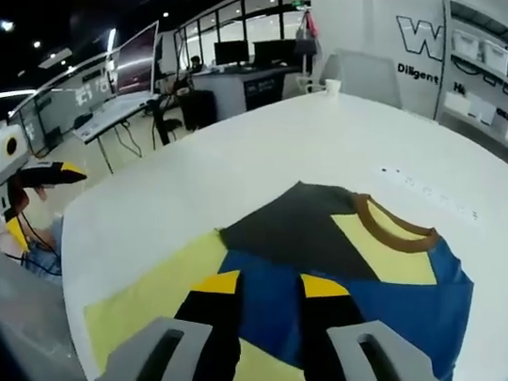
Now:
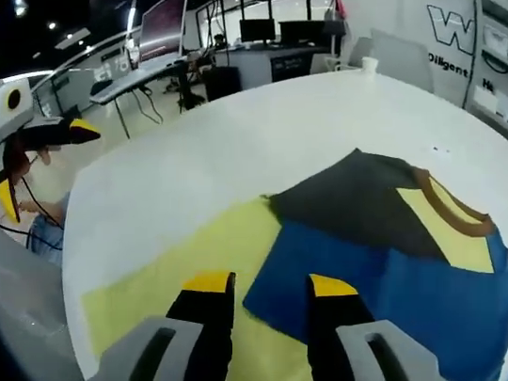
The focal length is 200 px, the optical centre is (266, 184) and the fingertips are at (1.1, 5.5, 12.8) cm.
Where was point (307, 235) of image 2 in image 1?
[246, 261]
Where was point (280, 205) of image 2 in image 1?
[228, 238]
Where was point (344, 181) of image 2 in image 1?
[283, 213]
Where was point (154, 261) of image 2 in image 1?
[133, 285]
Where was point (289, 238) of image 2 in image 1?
[232, 264]
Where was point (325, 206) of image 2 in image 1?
[263, 236]
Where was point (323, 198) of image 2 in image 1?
[262, 230]
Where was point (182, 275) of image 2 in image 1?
[156, 295]
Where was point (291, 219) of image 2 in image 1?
[236, 250]
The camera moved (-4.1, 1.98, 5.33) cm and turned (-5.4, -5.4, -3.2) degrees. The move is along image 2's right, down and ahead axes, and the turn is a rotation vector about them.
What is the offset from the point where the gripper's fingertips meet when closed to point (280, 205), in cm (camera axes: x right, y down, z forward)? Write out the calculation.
In image 1: (228, 238)
Lens distortion: too large to triangulate
Depth ≈ 19.2 cm
Right of the camera = (x - centre x) * depth / focal length = (280 - 266) * 19.2 / 200 = 1.3 cm
Down from the camera = (y - centre y) * depth / focal length = (205 - 184) * 19.2 / 200 = 2.0 cm
From the fingertips = (right, down, depth) - fingertips = (1.3, 2.0, 19.2) - (1.1, 5.5, 12.8) = (0.2, -3.5, 6.4) cm
Would closing now pinch that exact spot? no
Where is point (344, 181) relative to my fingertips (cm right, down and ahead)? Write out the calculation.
In image 1: (283, 213)
Lens distortion: too large to triangulate
Depth ≈ 21.1 cm
Right of the camera ≈ 8.8 cm
Down from the camera ≈ -0.3 cm
From the fingertips = (right, down, depth) - fingertips = (8.8, -0.3, 21.1) - (1.1, 5.5, 12.8) = (7.7, -5.8, 8.3) cm
Would closing now pinch that exact spot? no
